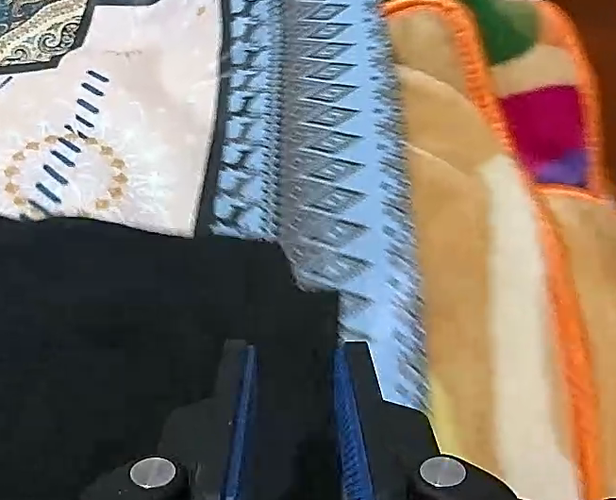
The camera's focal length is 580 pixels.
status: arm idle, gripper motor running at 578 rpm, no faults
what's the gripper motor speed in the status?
578 rpm
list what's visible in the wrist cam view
Black cloth, a light blue fabric with a dark triangle pattern, a pale fabric with dark dashes and a ring of tan dots, a bit of paisley-like fabric, a tan and cream item with orange edging, and the gripper's two fingers.
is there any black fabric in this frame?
Yes, there's a plain black piece of fabric at the lower left.
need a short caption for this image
Gripper over black cloth and patterned fabrics
distance from the surface at 574,4 to the surface at 287,75 in cm?
The distance of the surface at 574,4 from the surface at 287,75 is about 107.0 centimeters.
In this photo, does the surface at 574,4 lie less than 160 centimeters from the point the shot was taken from? Yes or no?
Yes
